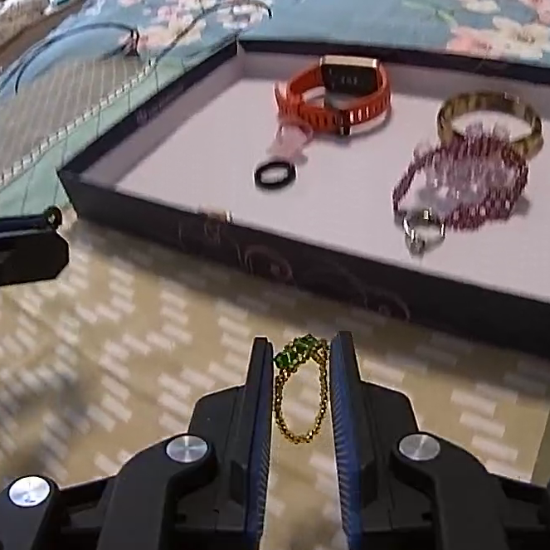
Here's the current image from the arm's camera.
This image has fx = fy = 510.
With col = int(2 * x / width), which index would the orange watch get, column 1 or column 0?
column 1
Should a rope on the orange watch be pulled leftwards to centre it in the frame?
yes
